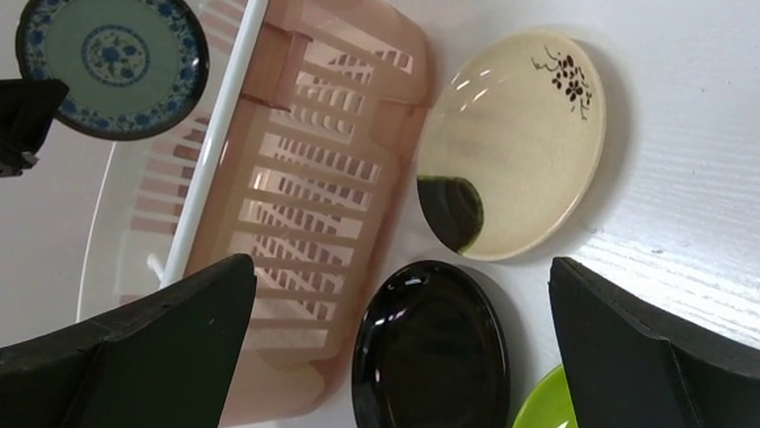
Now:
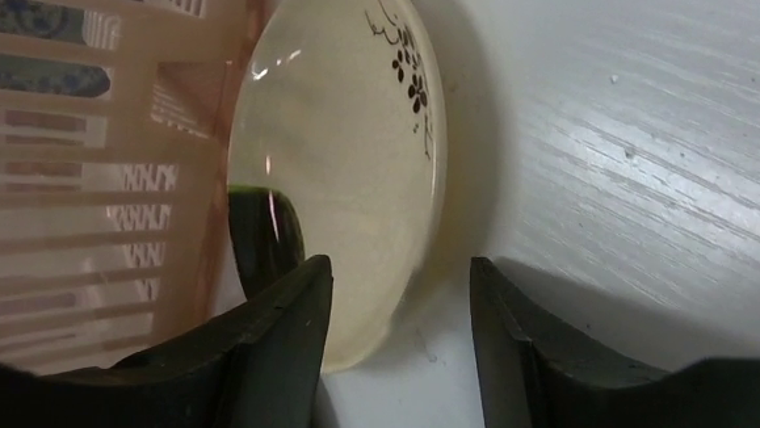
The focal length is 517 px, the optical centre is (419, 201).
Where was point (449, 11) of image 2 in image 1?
[590, 49]
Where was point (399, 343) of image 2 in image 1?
[569, 230]
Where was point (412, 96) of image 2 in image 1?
[569, 93]
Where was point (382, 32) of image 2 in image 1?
[544, 66]
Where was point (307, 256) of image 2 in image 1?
[485, 208]
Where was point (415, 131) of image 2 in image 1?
[572, 110]
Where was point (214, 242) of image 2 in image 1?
[389, 229]
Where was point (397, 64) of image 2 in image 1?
[555, 81]
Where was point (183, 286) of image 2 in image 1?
[366, 259]
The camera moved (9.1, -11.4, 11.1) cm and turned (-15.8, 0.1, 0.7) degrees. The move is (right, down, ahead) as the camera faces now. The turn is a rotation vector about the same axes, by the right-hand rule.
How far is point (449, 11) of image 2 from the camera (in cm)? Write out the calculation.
Same point in image 1: (590, 49)
Lens distortion: small
Without the rotation = (590, 49) rotated by (15.8, -0.1, -0.7) degrees = (609, -127)
Parallax in x = 609 − 449 = 160 px
Pixels from centre = 609 − 419 = 190 px
Depth = (focal length × move right − pixels from centre × move ahead) ÷ parallax = (517 × 9.1 − 190 × 11.1) ÷ 160 = (4704.7 − 2109) ÷ 160 = 2595.7 ÷ 160 = 16.2 cm
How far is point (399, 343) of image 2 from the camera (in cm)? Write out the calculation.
Same point in image 1: (569, 230)
Lens distortion: small
Without the rotation = (569, 230) rotated by (15.8, -0.1, -0.7) degrees = (571, 84)
Parallax in y = 84 − 343 = -259 px
Pixels from centre = 84 − 201 = -117 px
Depth = (focal length × move down − pixels from centre × move ahead) ÷ parallax = (517 × (-11.4) − (-117) × 11.1) ÷ (-259) = (-5893.8 − (-1298.7)) ÷ (-259) = -4595.1 ÷ (-259) = 17.7 cm
